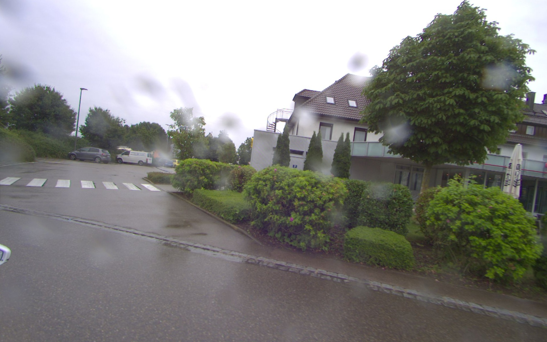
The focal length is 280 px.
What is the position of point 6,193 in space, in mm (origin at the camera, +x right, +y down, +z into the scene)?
(-7666, 400, 8020)

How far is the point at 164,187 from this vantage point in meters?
13.2

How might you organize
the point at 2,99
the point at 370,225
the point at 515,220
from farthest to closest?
the point at 2,99, the point at 370,225, the point at 515,220

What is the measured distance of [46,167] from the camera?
16646 millimetres

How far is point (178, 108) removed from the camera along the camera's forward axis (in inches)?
640

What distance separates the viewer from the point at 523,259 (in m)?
4.91

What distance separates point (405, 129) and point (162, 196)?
906 cm

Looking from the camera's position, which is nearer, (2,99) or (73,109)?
(2,99)

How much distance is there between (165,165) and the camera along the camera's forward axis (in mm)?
46808

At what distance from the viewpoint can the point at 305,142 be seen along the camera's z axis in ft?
66.0

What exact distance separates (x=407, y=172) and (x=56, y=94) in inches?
1473

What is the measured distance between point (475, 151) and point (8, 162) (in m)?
23.8

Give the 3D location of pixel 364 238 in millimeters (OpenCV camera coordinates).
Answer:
(1768, 1139, 5514)

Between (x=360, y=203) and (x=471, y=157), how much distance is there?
4.58m

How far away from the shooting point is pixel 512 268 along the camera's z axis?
15.9 feet

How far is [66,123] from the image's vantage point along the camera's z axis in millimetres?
31613

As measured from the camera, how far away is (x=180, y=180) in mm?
11665

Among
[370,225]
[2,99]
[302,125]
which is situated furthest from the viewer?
[302,125]

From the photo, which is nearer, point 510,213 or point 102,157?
point 510,213

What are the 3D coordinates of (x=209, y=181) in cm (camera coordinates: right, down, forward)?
(-245, 11, 1053)

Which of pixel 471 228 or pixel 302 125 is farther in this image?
pixel 302 125

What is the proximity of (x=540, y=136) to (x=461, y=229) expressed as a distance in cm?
3069

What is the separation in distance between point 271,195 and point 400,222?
10.4ft
